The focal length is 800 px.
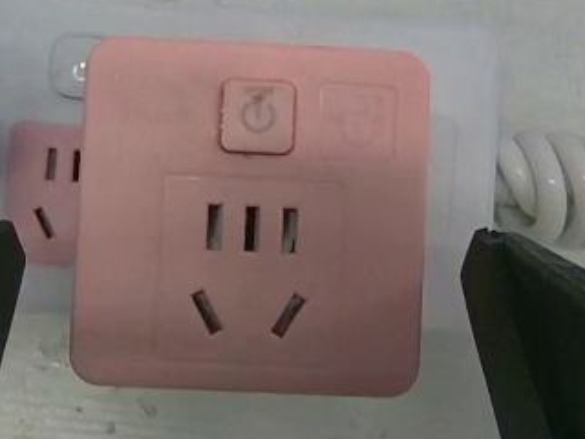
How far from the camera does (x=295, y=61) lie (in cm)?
13.2

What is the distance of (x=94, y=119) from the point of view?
0.131 m

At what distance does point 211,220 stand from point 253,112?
20mm

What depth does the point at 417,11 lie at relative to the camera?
22.4 centimetres

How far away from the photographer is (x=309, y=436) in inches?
8.92

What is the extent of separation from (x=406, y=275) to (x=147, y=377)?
1.83 inches

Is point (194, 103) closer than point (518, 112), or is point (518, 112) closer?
point (194, 103)

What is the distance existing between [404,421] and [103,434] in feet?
0.274

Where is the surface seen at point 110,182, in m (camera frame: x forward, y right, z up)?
(0.131, -0.030, 0.006)

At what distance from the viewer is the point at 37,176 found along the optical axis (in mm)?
188

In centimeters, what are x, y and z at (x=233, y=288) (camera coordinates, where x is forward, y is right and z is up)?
(13.4, -1.0, -1.1)

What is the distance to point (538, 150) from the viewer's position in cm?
20.8

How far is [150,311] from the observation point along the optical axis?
133mm

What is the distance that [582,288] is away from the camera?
11.2cm

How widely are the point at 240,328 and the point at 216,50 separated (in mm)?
47

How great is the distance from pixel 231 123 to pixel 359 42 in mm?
90

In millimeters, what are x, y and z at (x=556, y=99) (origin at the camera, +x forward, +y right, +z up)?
(228, 75, 35)

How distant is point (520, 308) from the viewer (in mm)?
128

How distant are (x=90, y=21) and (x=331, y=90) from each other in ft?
0.273
